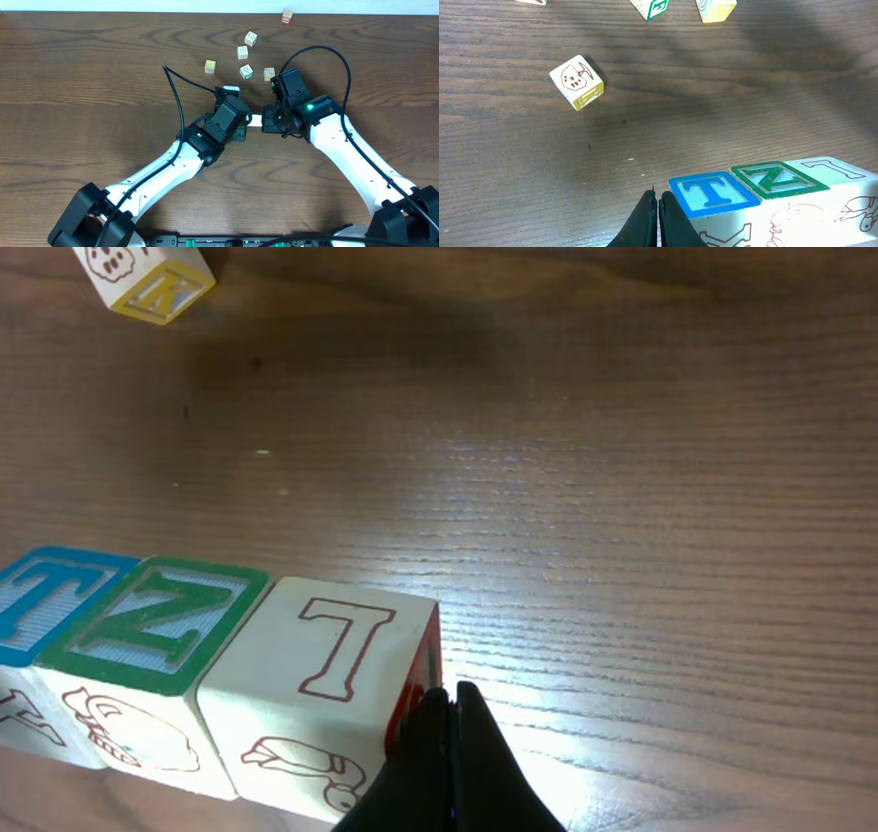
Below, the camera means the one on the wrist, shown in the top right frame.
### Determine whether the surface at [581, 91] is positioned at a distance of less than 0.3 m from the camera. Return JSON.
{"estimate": true}

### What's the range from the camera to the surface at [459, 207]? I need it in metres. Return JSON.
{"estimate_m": 0.168}

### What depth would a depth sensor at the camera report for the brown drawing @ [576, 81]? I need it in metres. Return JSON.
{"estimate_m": 0.178}

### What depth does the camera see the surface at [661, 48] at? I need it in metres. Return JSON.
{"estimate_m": 0.234}

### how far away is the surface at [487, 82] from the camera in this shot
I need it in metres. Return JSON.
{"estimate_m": 0.191}

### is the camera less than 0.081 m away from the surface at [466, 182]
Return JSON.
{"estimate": false}

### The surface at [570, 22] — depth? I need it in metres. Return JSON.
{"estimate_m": 0.220}

